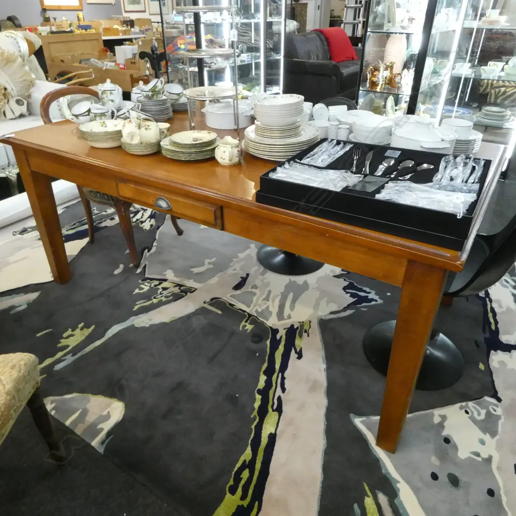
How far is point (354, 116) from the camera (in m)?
1.901
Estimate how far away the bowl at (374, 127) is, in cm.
180.4
